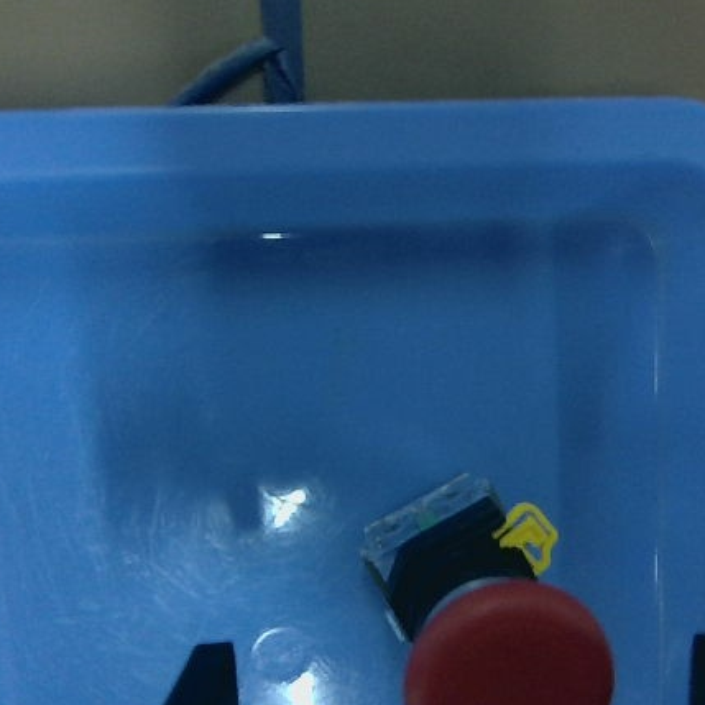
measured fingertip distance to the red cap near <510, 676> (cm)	3.8
